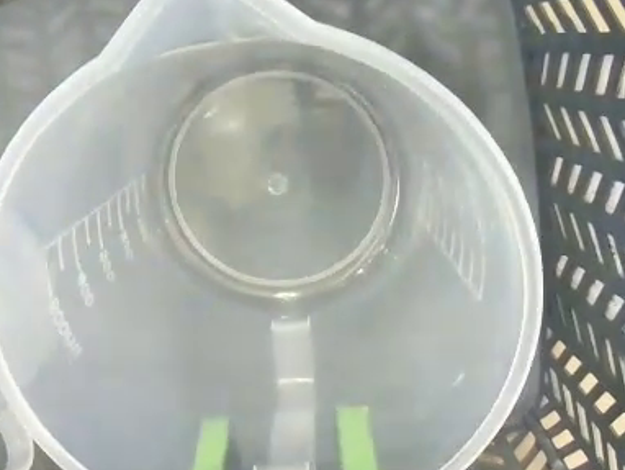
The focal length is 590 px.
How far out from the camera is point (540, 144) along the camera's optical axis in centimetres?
19.5

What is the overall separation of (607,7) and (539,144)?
70mm

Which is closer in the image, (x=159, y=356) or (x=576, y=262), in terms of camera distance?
(x=159, y=356)

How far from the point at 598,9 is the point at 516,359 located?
10.0 centimetres

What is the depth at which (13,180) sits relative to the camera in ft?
0.286

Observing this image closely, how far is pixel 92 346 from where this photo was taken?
4.72 inches

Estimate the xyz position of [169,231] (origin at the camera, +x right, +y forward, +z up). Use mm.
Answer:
(-47, 191, 1)

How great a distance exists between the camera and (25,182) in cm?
9.2

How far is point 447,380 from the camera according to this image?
0.378 ft

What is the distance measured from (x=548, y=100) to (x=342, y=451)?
0.425ft

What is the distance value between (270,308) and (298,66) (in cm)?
8.1

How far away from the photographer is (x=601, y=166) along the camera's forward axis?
0.516ft

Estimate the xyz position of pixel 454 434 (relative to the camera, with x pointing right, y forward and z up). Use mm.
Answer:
(26, 101, -35)

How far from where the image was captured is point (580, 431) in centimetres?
19.0

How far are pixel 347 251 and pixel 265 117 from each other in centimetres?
5.3

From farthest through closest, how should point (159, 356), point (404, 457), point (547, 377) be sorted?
point (547, 377), point (159, 356), point (404, 457)

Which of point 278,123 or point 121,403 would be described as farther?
point 278,123

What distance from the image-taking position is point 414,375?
0.130 m

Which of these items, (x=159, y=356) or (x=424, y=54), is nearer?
(x=159, y=356)

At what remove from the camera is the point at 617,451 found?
16.3cm

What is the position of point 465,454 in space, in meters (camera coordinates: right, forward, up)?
(0.027, 0.095, -0.037)

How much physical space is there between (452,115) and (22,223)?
7.5cm

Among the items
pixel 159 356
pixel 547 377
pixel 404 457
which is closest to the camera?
pixel 404 457
